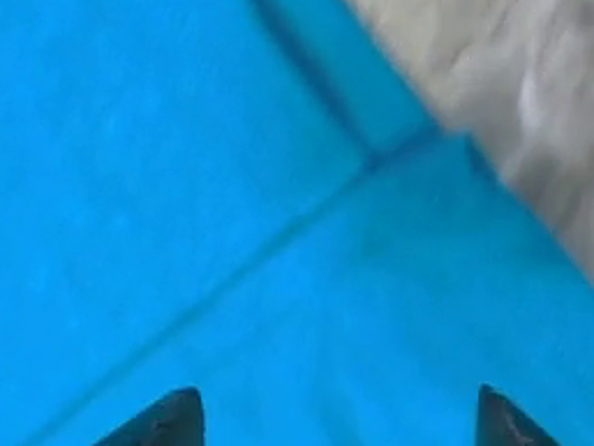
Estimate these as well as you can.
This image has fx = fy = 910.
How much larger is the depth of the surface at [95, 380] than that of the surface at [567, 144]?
4.7 centimeters.

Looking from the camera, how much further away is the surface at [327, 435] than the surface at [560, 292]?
2.7 centimeters.

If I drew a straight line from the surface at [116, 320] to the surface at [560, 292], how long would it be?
9.7 centimeters.

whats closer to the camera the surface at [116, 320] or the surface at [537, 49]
The surface at [537, 49].

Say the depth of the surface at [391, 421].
19.8 centimeters.

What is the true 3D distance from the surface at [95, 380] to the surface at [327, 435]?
5.5 centimeters.

